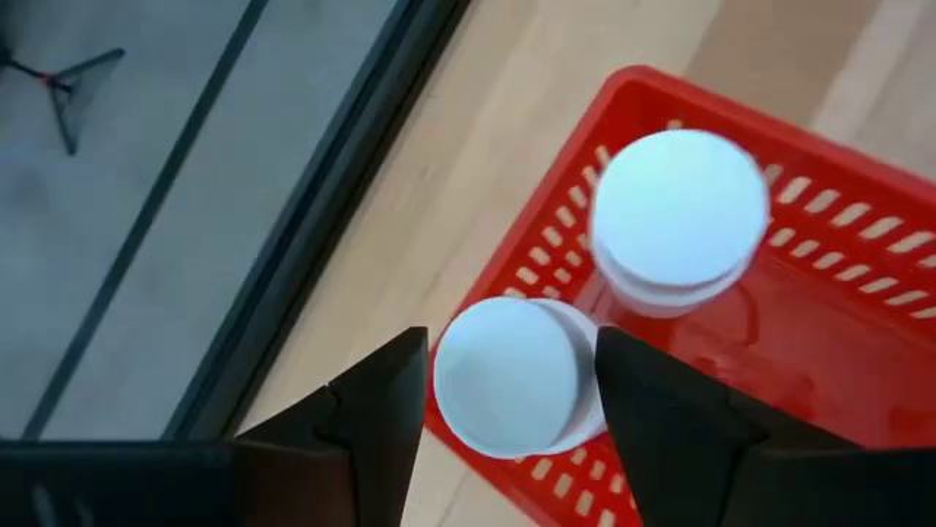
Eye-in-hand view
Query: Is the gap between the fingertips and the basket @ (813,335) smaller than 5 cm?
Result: No
